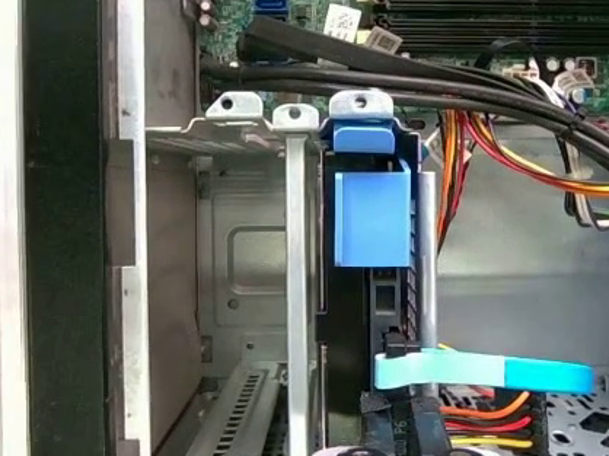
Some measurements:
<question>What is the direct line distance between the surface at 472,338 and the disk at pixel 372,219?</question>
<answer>186 millimetres</answer>
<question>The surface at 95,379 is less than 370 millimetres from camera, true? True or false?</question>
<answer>true</answer>
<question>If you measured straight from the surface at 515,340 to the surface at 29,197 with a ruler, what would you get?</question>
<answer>258 millimetres</answer>
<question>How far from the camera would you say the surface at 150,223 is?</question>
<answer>237 millimetres</answer>
